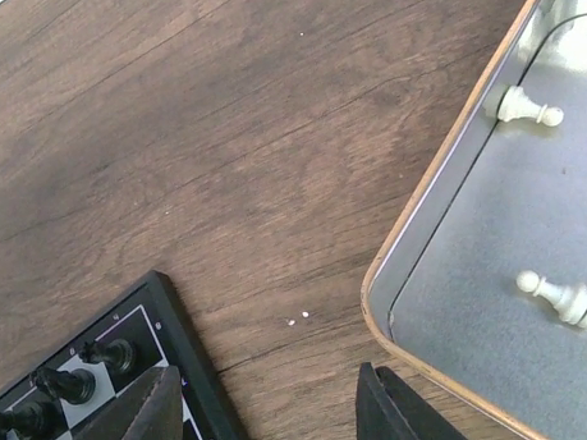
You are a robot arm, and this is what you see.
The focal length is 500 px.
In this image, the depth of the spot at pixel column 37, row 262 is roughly 0.32m.
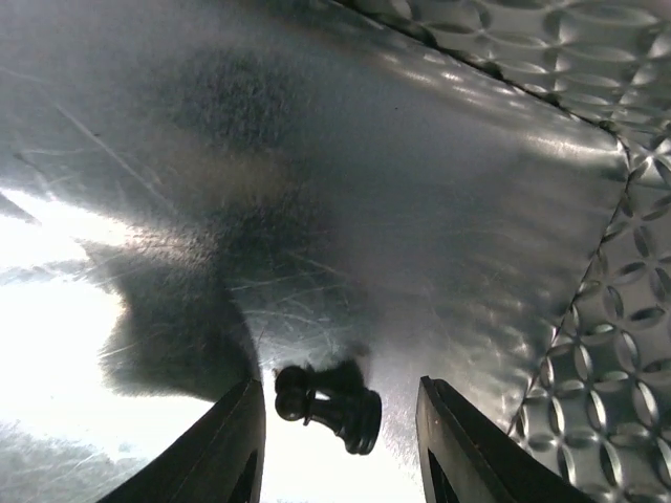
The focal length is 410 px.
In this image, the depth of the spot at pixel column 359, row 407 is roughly 0.10m.
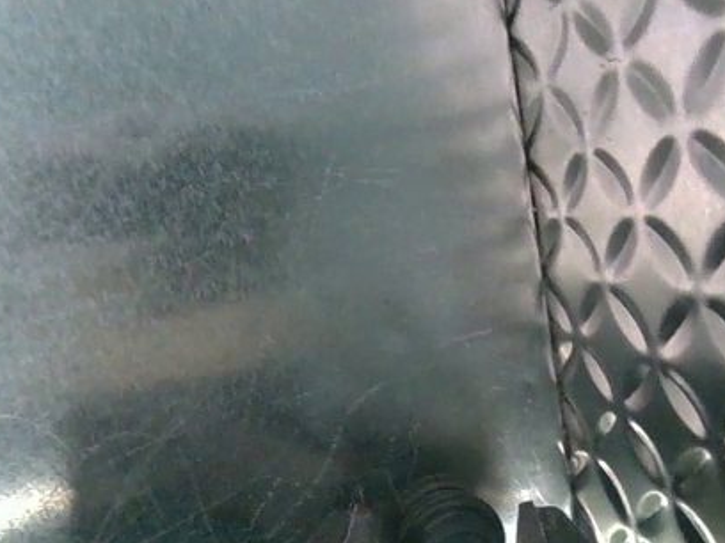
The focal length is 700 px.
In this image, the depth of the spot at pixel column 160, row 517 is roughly 0.09m.
